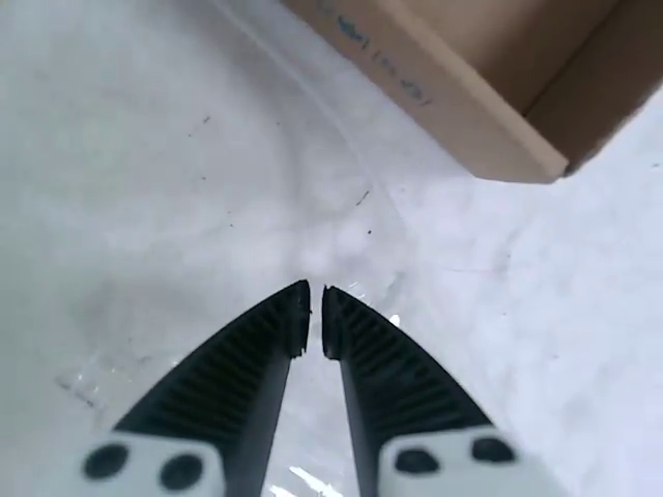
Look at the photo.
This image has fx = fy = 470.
Straight-line distance, the point at (346, 427) to the point at (435, 130) (millimeters)? Number only.
110
Depth estimate for the point at (206, 411), please. Use millimeters. Number only.
89
I'd like the distance from the camera to the point at (614, 177). Use millimeters. Number only.
169
